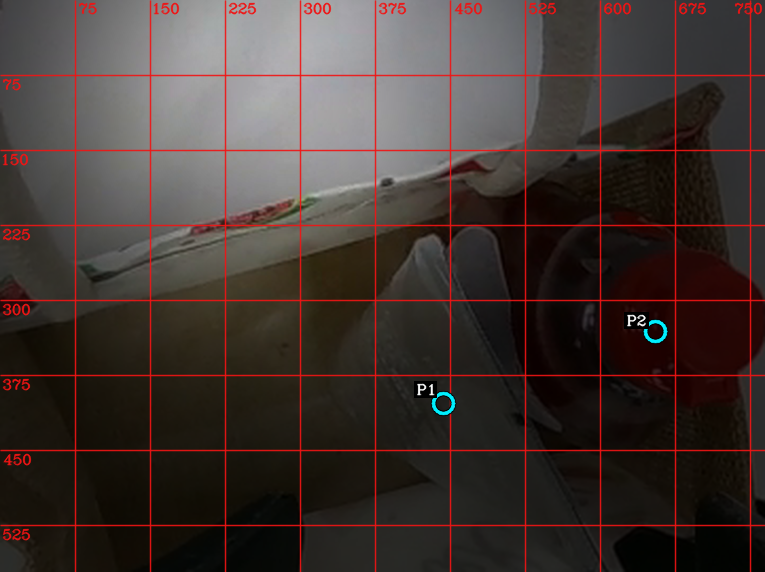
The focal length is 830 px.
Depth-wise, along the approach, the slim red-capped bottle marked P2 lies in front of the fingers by 3.0 centimetres.
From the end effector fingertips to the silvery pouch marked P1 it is 3.8 centimetres.
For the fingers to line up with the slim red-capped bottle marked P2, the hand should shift 3.1 centimetres to the right.
